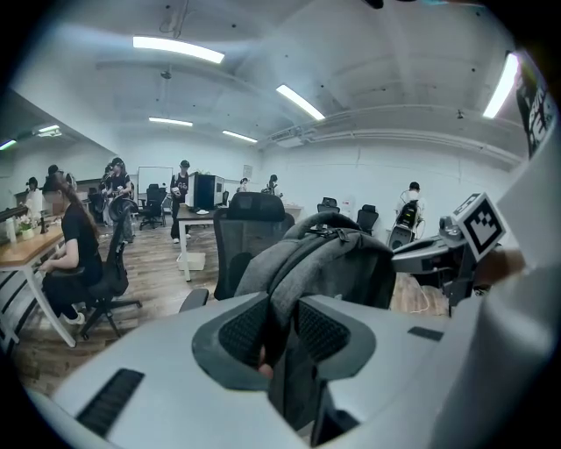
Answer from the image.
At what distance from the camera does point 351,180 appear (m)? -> roughly 3.189 m
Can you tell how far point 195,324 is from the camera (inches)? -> roughly 2.4 in
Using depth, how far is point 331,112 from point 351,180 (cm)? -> roughly 194.3 cm
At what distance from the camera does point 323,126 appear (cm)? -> roughly 322.9 cm
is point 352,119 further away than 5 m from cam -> no
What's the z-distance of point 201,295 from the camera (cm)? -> roughly 48.7 cm
